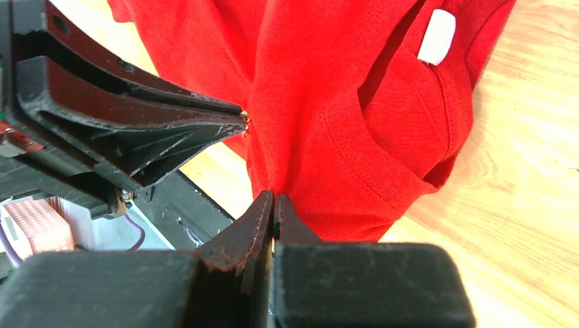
Q1. Between the spot at (x=125, y=79) and the spot at (x=526, y=236), which is nearer the lens?
A1. the spot at (x=125, y=79)

Q2. Can you tell how far the spot at (x=482, y=128) is from the camera?
A2. 0.176 metres

Q3. Which of the two, the spot at (x=206, y=50) or the white label @ (x=437, y=35), is further from the camera?
A3. the spot at (x=206, y=50)

Q4. How far does the camera sit from the garment @ (x=328, y=102)?
A4. 0.155 metres

Q5. Estimate the distance from the camera to the spot at (x=490, y=271).
A5. 0.188 metres

Q6. dist the spot at (x=206, y=50) to the white label @ (x=437, y=35)?
A6. 0.205 metres

